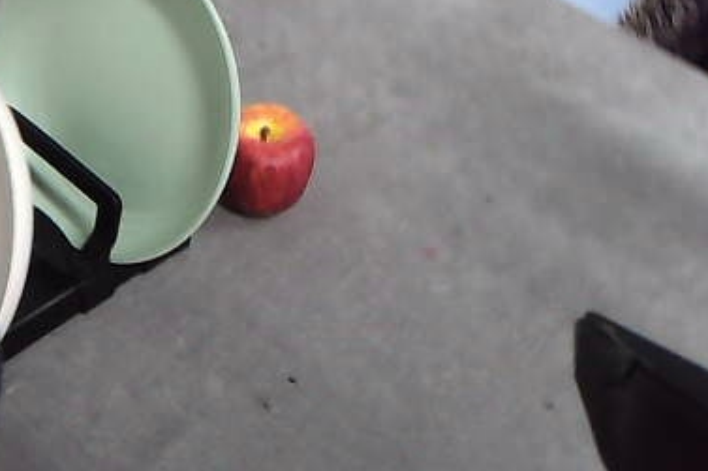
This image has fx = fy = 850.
With sorted(objs, key=lambda o: o.x), would the green plate at (107, 49) appear after or before a detection at the image's centre column?
=> before
Between saying the green plate at (107, 49) is on the photo's right and saying it is on the photo's left, which is accurate, the second or the first?
=> the second
